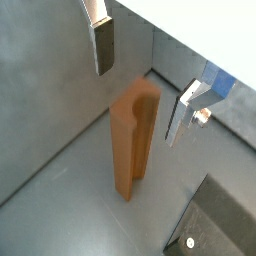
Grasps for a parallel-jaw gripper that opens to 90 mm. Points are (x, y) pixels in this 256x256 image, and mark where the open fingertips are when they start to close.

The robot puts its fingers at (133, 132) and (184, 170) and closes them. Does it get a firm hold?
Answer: No

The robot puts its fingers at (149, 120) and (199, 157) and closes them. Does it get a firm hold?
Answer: No

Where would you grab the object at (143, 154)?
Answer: [[109, 102], [158, 159]]

